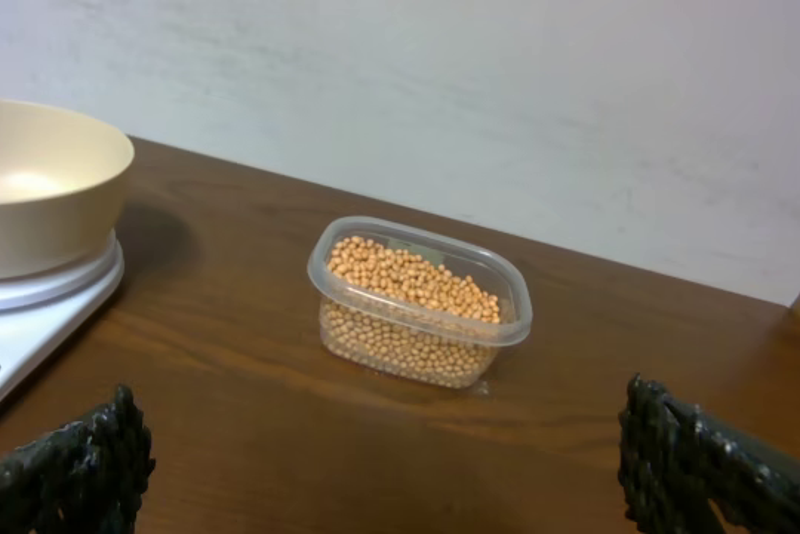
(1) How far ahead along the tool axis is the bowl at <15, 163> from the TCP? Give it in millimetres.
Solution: Around 285 millimetres forward.
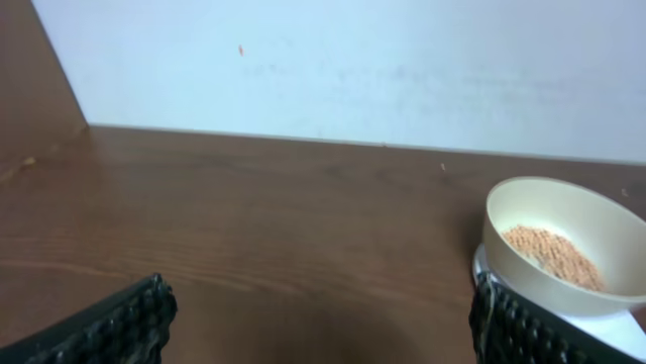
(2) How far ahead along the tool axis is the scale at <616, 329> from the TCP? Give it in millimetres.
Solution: Around 160 millimetres forward.
